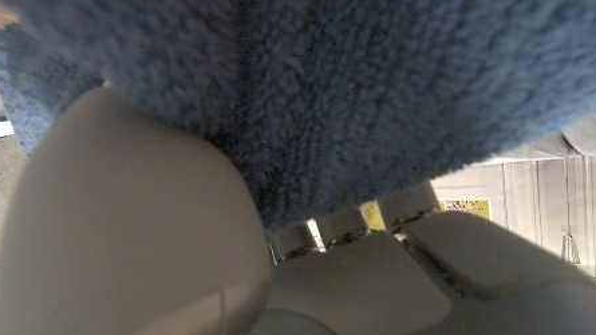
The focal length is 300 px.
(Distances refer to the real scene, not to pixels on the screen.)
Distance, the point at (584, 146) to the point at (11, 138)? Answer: Around 1075 mm.
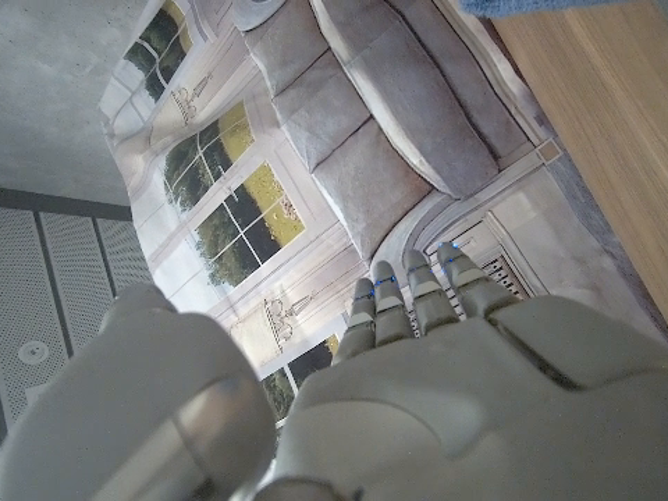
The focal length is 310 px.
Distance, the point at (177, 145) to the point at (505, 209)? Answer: Around 690 mm.
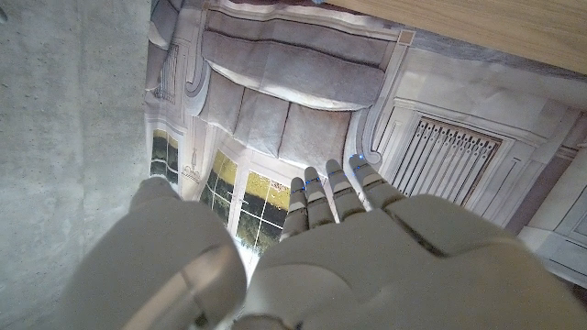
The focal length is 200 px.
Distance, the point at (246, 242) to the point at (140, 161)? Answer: Around 663 mm.
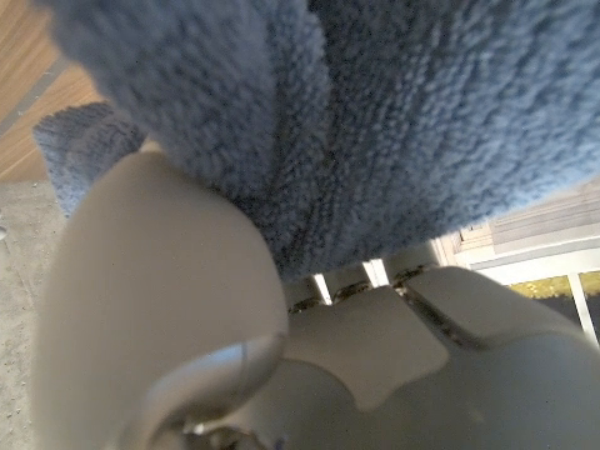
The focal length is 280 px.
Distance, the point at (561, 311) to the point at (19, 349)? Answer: Around 1048 mm.
